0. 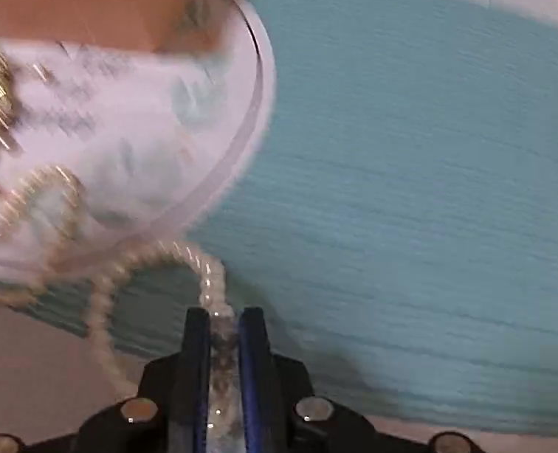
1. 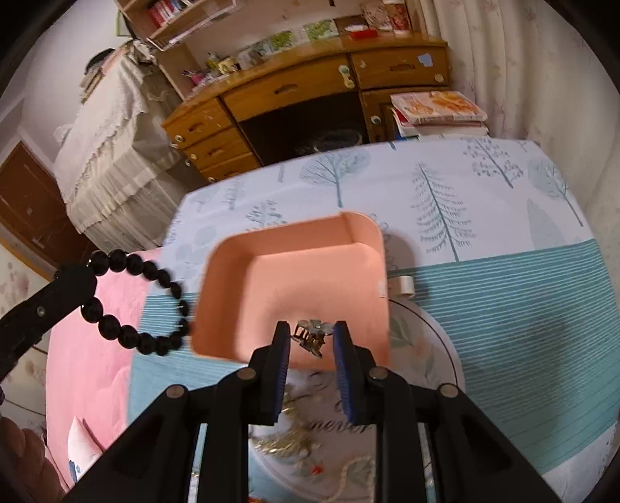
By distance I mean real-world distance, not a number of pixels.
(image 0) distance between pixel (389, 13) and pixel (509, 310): 6.4 in
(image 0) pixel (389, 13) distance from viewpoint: 8.7 in
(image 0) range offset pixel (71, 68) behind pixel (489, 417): 2.4 in
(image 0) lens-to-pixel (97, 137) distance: 7.7 in
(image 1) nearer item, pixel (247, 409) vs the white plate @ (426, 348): pixel (247, 409)
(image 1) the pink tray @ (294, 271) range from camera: 9.7 in
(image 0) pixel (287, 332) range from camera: 6.5 in
